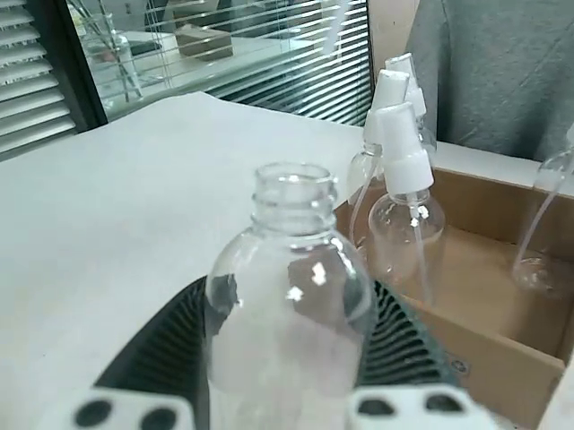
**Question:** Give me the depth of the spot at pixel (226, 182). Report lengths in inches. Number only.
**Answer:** 20.6

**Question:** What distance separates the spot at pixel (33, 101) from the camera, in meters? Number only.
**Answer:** 0.674

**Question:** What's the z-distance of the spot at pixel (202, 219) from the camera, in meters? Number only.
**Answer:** 0.458

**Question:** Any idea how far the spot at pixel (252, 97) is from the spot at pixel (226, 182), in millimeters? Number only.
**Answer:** 646

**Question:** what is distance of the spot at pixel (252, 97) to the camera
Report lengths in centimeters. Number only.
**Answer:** 110.5

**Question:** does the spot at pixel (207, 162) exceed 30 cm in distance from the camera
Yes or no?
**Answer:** yes

